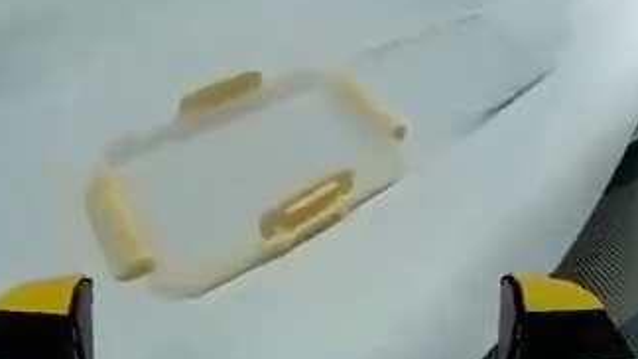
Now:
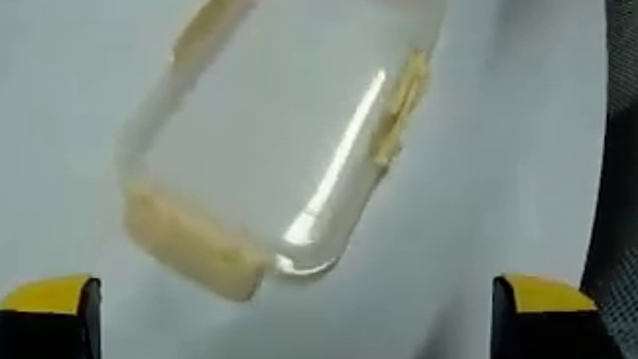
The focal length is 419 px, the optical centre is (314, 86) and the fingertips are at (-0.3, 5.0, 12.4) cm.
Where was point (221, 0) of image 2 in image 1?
[232, 88]
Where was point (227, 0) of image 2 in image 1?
[239, 91]
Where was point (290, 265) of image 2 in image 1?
[167, 278]
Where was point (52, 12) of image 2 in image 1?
[130, 40]
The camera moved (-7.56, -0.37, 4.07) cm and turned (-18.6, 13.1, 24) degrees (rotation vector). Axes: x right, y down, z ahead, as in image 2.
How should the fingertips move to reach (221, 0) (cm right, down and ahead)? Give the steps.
Match in image 1: (232, 88)
Lens distortion: small
With the camera's turn undone = (232, 88) rotated by (18.6, -13.1, -24) degrees = (101, 6)
Shift in x = 101 − 221 = -120 px
Pixels from centre = 101 − 314 = -213 px
Depth = (focal length × move right − pixels from centre × move ahead) / shift = (419 × (-7.56) − (-213) × 4.07) / (-120) = (-3167.64 − (-866.91)) / (-120) = -2300.73 / (-120) = 19.2 cm
Right of the camera ≈ -4.4 cm
Down from the camera ≈ -4.0 cm
Offset = (right, down, depth) − fingertips = (-4.4, -4.0, 19.2) − (-0.3, 5.0, 12.4) = (-4.1, -9.0, 6.8) cm
Would the fingertips close on that exact spot? no
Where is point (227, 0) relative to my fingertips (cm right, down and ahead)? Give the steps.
Match in image 1: (239, 91)
Lens distortion: small
With the camera's turn undone = (239, 91) rotated by (18.6, -13.1, -24) degrees = (111, 6)
Shift in x = 111 − 227 = -116 px
Pixels from centre = 111 − 314 = -203 px
Depth = (focal length × move right − pixels from centre × move ahead) / shift = (419 × (-7.56) − (-203) × 4.07) / (-116) = (-3167.64 − (-826.21)) / (-116) = -2341.43 / (-116) = 20.2 cm
Right of the camera = (x − centre x) × depth / focal length = (227 − 314) × 20.2 / 419 = -4.2 cm
Down from the camera = (y − centre y) × depth / focal length = (0 − 86) × 20.2 / 419 = -4.1 cm
Offset = (right, down, depth) − fingertips = (-4.2, -4.1, 20.2) − (-0.3, 5.0, 12.4) = (-3.9, -9.1, 7.8) cm
Would the fingertips close on that exact spot? no
